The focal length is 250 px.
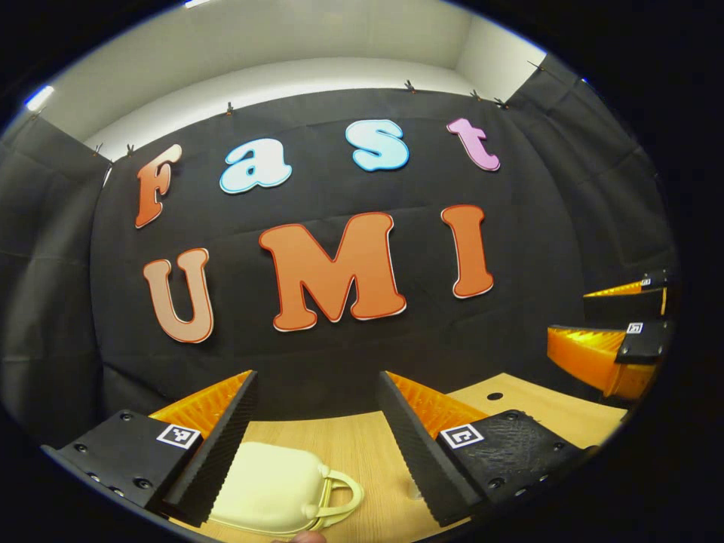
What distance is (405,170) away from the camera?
724 millimetres

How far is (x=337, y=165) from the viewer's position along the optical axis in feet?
2.366

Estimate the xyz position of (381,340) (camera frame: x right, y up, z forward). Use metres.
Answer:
(0.067, -0.238, 0.711)

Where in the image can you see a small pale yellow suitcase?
(277,490)

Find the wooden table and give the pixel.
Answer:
(363, 452)

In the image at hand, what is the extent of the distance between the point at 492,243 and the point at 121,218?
4.875ft

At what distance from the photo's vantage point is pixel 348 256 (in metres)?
0.686

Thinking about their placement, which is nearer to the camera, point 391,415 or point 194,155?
point 391,415

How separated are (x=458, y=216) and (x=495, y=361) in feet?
1.985

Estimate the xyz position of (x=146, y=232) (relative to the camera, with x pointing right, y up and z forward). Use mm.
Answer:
(-802, 179, 633)

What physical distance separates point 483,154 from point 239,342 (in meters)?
1.198

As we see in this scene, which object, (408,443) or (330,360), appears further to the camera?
(330,360)

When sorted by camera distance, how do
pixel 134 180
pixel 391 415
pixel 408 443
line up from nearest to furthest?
pixel 408 443 < pixel 391 415 < pixel 134 180

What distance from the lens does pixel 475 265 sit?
738 mm

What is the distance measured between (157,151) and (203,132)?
25.6 centimetres

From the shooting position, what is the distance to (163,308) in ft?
2.038

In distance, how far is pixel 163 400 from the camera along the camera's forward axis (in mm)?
599

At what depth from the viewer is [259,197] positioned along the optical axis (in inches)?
26.76

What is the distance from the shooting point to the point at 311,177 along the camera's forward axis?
712 mm
